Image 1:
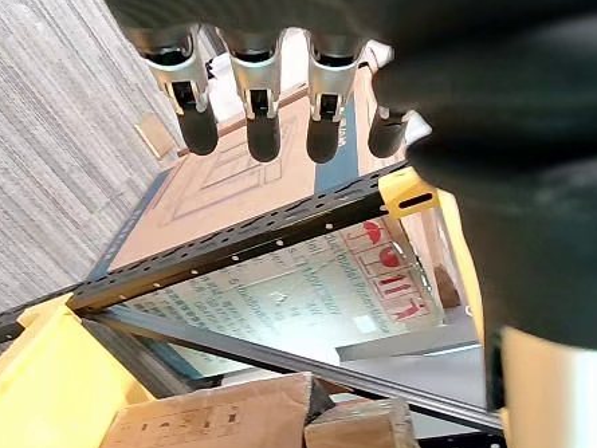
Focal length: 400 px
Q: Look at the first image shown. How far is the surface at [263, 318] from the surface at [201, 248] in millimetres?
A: 291 mm
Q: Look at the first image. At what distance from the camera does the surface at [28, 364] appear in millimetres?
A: 448 mm
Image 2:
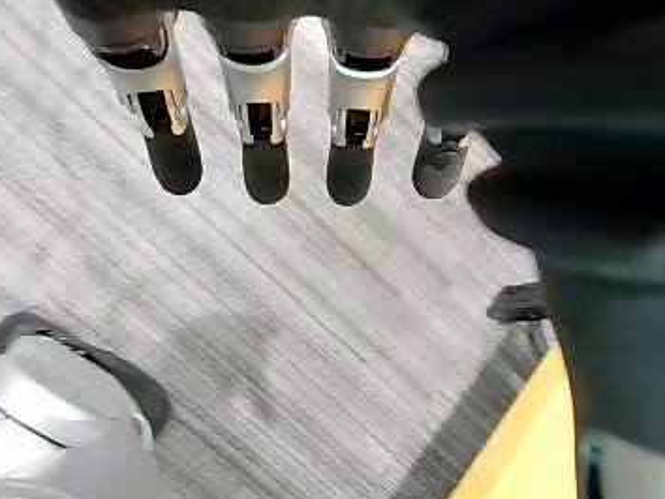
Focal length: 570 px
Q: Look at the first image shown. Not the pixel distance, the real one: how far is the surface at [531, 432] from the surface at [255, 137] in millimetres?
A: 152 mm
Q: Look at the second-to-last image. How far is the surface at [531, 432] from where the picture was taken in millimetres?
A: 66 mm
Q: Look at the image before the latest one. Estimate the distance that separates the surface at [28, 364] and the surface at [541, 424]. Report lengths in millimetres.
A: 524 mm
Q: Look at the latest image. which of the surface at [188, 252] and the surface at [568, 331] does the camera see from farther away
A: the surface at [188, 252]
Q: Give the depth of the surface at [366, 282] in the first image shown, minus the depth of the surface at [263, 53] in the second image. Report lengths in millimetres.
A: 454 mm
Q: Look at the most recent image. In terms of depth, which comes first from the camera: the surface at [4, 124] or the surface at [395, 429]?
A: the surface at [4, 124]
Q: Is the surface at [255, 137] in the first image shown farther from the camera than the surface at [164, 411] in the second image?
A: no
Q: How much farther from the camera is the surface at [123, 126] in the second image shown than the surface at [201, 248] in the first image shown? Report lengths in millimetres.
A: 129 mm
